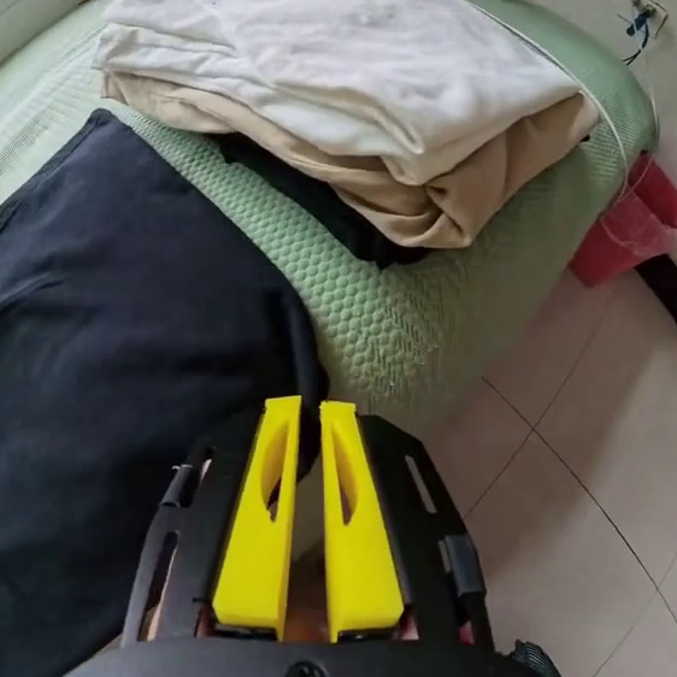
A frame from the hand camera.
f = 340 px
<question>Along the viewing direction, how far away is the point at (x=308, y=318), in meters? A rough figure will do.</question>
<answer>about 0.15 m</answer>
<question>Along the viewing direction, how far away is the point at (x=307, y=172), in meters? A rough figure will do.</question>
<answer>about 0.14 m</answer>
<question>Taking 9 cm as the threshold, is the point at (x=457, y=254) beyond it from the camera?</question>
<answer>yes</answer>
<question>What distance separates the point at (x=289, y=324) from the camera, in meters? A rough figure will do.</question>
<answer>about 0.15 m</answer>
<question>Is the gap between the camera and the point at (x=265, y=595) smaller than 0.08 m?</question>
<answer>yes</answer>
